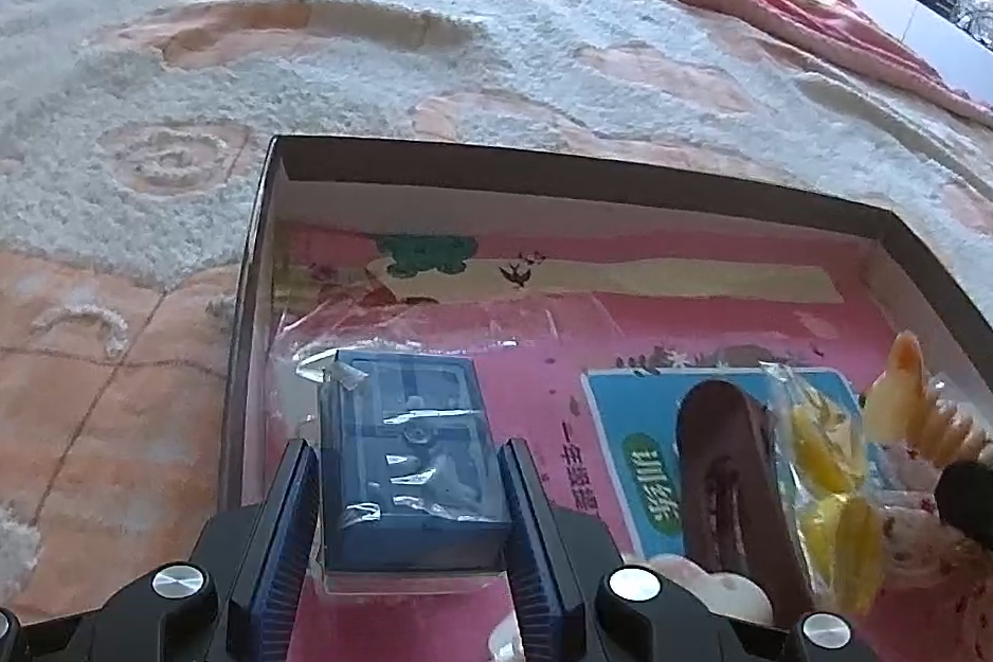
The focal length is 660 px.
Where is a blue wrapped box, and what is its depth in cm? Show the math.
Position in the image: (410, 467)
Edges: (323, 473), (496, 453)
Apparent span = √((496 - 323)² + (473 - 453)²) = 174 px
True span ≈ 2.9 cm
Distance = focal length · true span / apparent span = 660 · 2.9 / 174 = 11.0 cm
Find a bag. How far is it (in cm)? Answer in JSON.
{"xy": [823, 488], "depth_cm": 14.3}
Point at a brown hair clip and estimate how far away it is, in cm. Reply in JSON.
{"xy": [733, 488], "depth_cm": 14.5}
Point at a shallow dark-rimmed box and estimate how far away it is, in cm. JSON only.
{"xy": [563, 165], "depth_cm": 23.5}
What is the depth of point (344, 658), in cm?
12.6
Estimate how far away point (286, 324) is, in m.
0.194
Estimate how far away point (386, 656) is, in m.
0.128
